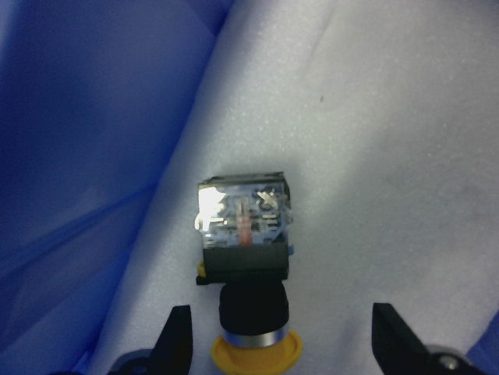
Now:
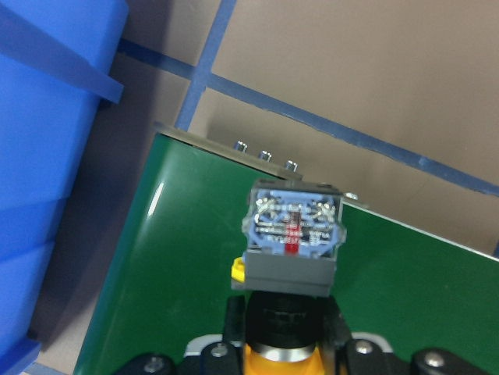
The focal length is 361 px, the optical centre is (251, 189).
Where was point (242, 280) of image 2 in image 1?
moved
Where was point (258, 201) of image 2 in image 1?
moved
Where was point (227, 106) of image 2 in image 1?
out of view
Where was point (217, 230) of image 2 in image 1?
out of view
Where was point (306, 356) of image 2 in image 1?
moved
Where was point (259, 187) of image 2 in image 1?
moved
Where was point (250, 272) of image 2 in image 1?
moved
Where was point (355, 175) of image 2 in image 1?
out of view
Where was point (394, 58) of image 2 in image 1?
out of view
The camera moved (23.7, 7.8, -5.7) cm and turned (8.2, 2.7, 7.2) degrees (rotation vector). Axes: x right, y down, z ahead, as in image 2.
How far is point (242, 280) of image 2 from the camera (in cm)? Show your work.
Same point in image 1: it moved, so can't triangulate
Depth by eye ≈ 13.8 cm
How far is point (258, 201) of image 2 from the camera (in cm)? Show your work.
Same point in image 1: it moved, so can't triangulate
Depth by eye ≈ 13.6 cm
